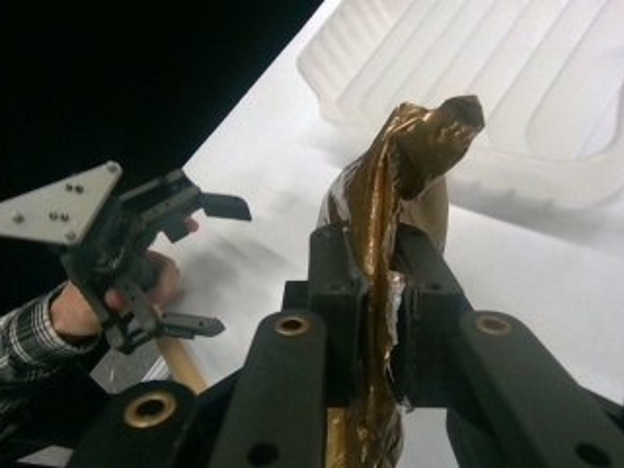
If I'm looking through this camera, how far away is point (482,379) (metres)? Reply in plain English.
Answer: From the look of it, point (482,379) is 0.059 m from the camera.
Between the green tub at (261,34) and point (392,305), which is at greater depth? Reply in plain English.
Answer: I'd need a view that shows the green tub, and this one doesn't.
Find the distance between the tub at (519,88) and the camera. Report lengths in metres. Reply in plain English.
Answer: The z-distance from the camera to the tub at (519,88) is 0.292 m.
